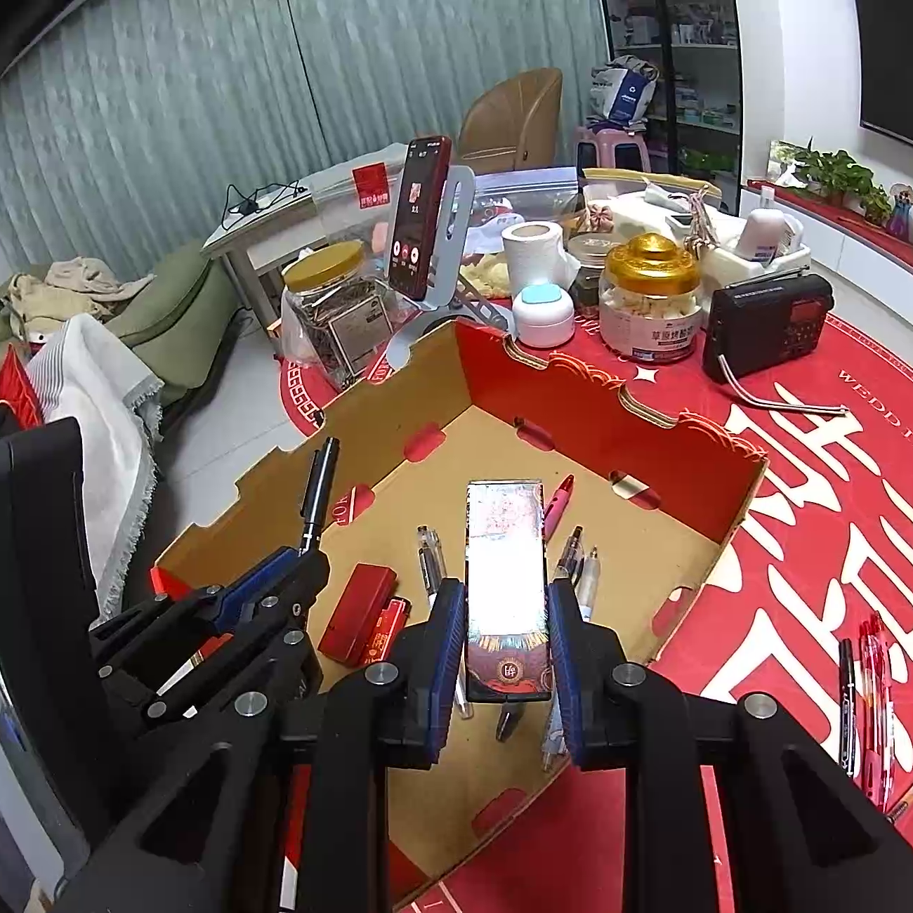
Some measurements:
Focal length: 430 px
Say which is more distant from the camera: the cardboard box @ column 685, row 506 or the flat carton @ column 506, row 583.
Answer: The cardboard box is more distant.
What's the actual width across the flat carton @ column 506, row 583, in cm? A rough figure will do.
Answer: Roughly 2 cm.
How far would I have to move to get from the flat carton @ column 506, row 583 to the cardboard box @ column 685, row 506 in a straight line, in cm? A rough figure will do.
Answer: About 19 cm, straight-line.
